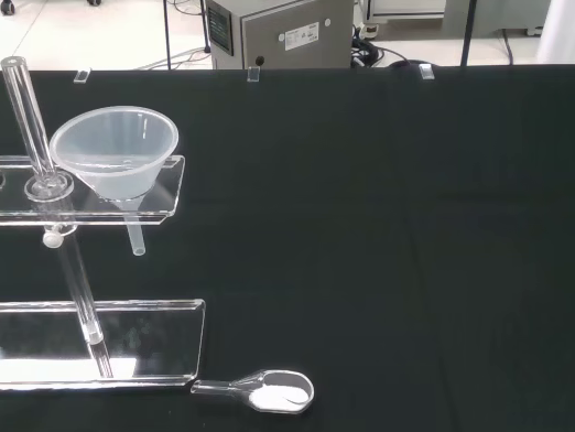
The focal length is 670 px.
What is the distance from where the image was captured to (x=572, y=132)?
3.019 feet

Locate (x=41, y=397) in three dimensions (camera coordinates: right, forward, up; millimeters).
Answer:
(-214, 591, -158)

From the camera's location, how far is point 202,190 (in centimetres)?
82.1

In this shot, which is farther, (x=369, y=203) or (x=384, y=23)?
(x=384, y=23)

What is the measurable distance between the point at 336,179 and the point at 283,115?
16.6 centimetres

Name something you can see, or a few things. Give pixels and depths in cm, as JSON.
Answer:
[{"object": "grey box", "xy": [273, 25], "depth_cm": 178.2}, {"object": "funnel", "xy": [115, 153], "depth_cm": 52.0}, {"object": "shelf", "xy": [3, 204], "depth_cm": 50.3}]

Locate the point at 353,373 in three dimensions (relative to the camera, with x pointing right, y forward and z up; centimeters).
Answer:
(6.0, 60.9, -14.3)

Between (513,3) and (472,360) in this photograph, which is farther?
(513,3)

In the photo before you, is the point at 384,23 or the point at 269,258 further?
the point at 384,23

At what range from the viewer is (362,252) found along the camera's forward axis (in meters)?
0.73

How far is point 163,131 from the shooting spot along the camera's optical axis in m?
0.51

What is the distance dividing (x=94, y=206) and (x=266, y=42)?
137.4 centimetres

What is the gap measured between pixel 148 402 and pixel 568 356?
0.39 metres

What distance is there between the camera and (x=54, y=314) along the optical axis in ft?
2.18

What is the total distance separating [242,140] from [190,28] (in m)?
1.75

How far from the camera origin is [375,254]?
73.2 centimetres

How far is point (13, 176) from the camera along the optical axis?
51.8 cm

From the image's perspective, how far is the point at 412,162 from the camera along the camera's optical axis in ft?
2.84
